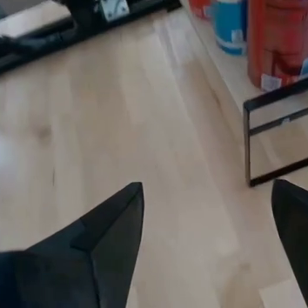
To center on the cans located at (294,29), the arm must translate right.
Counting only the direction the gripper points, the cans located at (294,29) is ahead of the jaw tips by 4.5 in.
